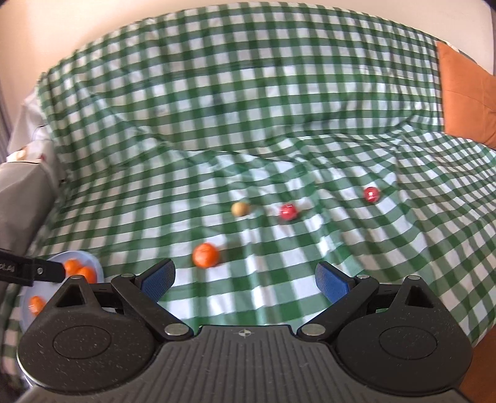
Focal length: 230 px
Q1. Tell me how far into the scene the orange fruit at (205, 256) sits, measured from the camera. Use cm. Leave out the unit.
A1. 32.3

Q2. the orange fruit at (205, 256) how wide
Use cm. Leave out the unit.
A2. 4.1

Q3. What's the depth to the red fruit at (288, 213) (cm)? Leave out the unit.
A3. 38.9

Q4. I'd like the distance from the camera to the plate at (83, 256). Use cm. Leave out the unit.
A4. 32.5

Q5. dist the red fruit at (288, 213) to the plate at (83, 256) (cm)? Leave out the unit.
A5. 36.9

